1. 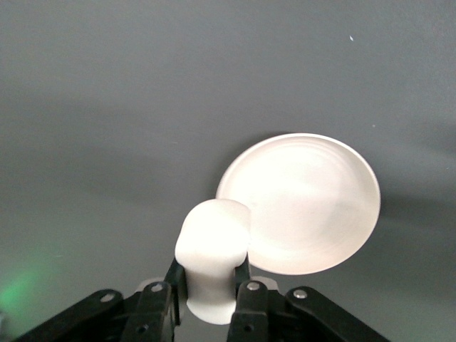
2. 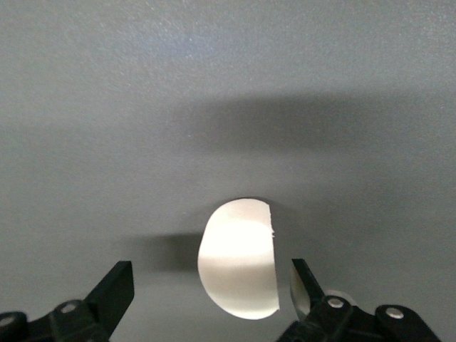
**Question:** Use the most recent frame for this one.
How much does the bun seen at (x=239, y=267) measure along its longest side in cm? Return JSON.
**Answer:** {"result_cm": 6.5}

